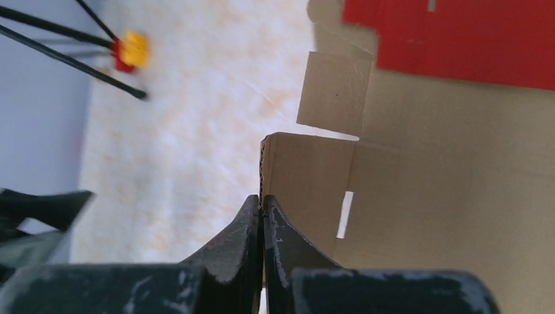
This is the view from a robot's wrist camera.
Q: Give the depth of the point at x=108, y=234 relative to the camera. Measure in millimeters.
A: About 653 mm.
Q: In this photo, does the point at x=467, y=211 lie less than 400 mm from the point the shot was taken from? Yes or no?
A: Yes.
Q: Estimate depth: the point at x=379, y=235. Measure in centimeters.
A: 26.8 cm.
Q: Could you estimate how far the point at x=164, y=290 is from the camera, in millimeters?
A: Estimated at 32 mm.
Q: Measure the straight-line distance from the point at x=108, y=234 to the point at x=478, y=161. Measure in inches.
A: 26.1 in
